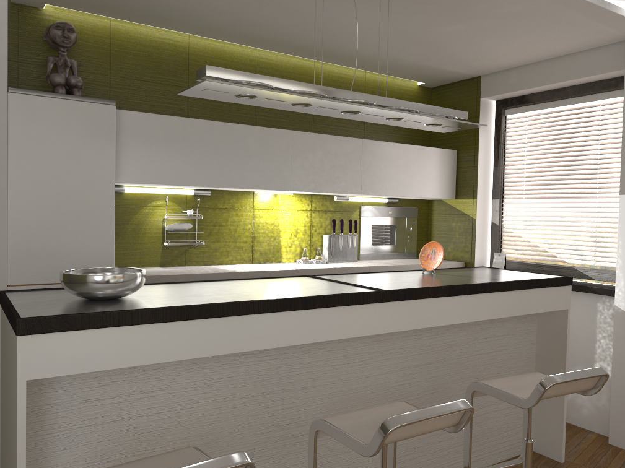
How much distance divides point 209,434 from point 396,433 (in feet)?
2.91

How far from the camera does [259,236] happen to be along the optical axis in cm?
417

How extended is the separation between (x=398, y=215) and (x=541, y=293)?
6.31 ft

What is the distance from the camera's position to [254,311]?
6.93 ft

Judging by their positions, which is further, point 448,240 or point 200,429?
point 448,240

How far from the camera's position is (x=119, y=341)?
6.05 feet

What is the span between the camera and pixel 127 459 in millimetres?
2079

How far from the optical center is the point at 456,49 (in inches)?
154

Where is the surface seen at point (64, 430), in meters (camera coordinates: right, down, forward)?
(-0.88, 0.70, 1.95)

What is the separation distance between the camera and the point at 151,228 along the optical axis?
3.71 m

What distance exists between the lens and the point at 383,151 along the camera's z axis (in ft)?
14.3

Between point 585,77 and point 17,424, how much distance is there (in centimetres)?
396

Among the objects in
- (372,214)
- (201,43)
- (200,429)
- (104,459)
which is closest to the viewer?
(104,459)

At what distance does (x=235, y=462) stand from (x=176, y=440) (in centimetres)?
91

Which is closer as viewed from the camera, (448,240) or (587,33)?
(587,33)

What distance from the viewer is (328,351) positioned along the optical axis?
2.58m

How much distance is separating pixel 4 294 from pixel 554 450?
314cm

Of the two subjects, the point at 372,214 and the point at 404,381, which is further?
the point at 372,214

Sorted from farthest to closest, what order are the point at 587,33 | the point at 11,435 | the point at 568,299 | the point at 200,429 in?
the point at 587,33, the point at 568,299, the point at 200,429, the point at 11,435

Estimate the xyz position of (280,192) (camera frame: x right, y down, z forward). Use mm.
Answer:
(-242, -314, 4133)

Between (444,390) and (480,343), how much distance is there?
1.21 feet

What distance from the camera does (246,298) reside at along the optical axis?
7.17 feet

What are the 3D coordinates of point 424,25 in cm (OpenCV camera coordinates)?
(70, -130, 344)
